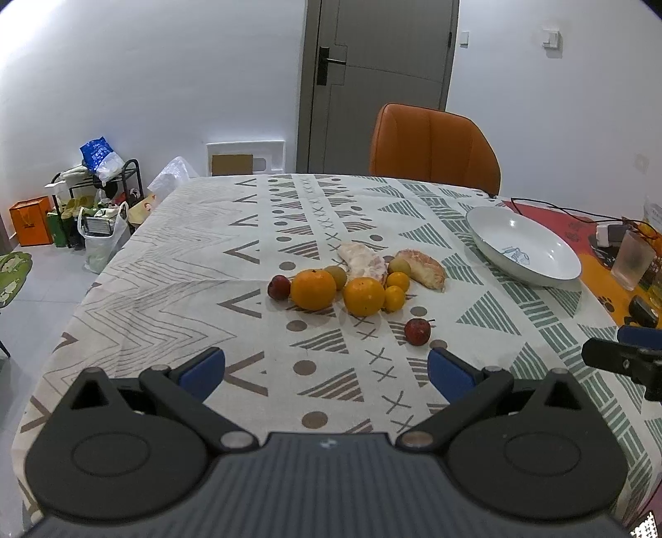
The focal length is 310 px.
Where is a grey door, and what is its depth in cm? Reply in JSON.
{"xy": [381, 75], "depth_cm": 145.6}
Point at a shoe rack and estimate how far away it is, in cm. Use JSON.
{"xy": [95, 199], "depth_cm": 144.1}
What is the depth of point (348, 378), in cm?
23.3
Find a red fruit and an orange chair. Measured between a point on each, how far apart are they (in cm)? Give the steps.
Red fruit: at (279, 287), depth ≈ 29.3 cm
Orange chair: at (435, 145), depth ≈ 86.6 cm
Offset across the image ≈ 57.0 cm
Depth offset = 86.6 - 29.3 = 57.3 cm
Distance = √(offset across the image² + depth offset²) = √(57.0² + 57.3²) = 80.8 cm
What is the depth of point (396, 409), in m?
0.211
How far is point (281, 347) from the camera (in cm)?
25.2
